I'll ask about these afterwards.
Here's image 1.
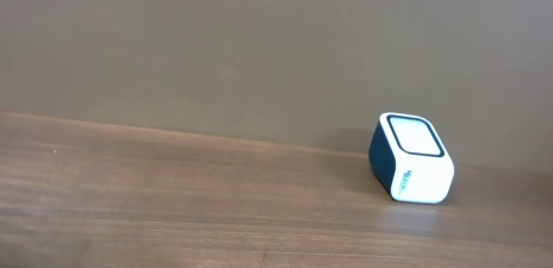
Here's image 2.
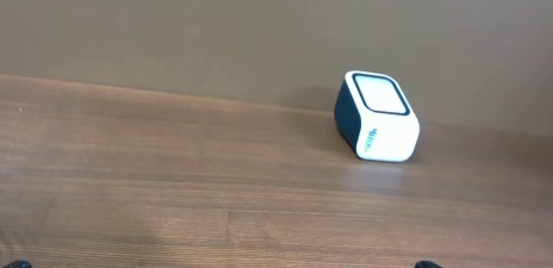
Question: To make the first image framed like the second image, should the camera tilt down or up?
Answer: down

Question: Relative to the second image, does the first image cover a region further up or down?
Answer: up

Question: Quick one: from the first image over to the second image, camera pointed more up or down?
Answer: down

